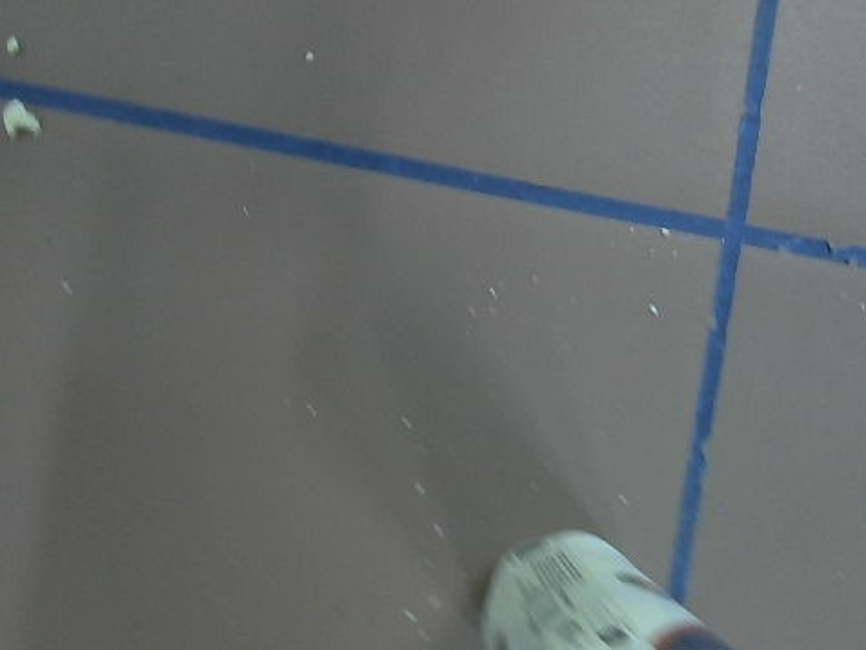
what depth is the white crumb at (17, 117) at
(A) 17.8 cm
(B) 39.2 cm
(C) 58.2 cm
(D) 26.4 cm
B

